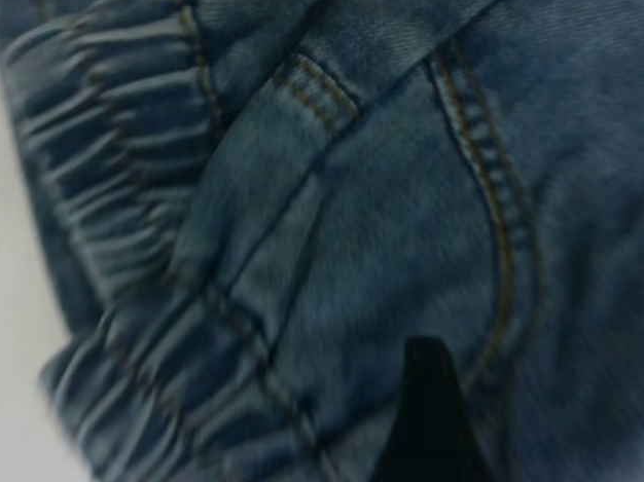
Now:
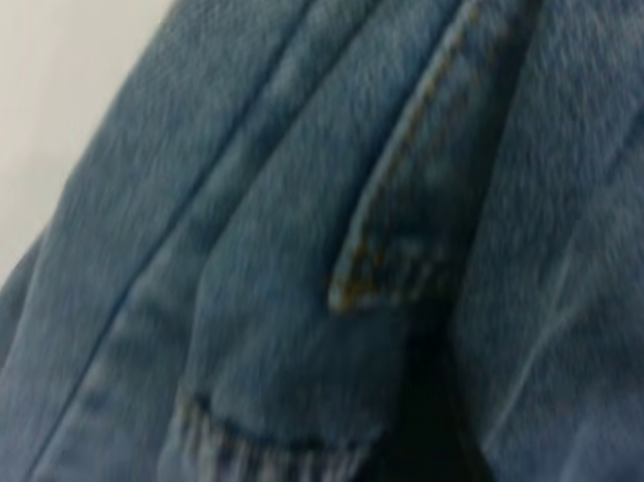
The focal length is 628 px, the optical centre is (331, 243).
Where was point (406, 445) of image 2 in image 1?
on the gripper
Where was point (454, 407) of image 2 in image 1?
on the gripper
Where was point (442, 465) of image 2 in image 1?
on the gripper
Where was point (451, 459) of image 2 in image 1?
on the gripper
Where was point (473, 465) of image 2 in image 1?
on the gripper
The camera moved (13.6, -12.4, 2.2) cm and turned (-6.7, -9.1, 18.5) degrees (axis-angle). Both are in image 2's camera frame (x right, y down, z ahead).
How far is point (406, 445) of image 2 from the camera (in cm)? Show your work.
Match in image 1: it moves with the camera, so can't triangulate
Depth by eye ≈ 8.8 cm
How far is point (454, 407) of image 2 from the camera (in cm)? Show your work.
Match in image 1: it moves with the camera, so can't triangulate
Depth by eye ≈ 9.8 cm
